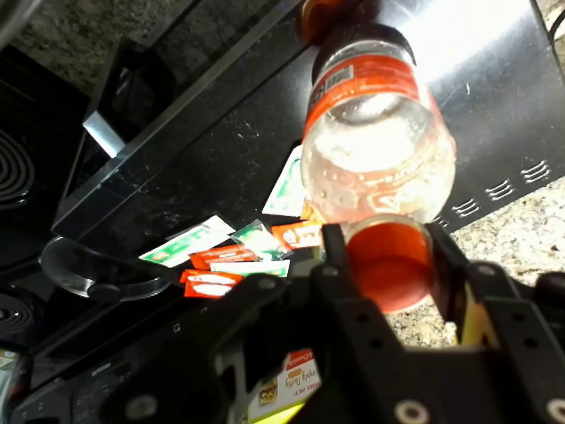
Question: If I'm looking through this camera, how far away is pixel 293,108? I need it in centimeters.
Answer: The camera is 36.3 cm from pixel 293,108.

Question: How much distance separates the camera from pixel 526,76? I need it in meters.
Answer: Looks like 0.353 m.

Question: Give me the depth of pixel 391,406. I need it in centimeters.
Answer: I'd say 6.9 cm.

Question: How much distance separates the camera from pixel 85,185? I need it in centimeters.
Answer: I'd estimate 44.3 cm.

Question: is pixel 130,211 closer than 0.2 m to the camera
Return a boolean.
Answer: false

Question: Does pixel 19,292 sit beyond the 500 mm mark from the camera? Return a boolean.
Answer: true

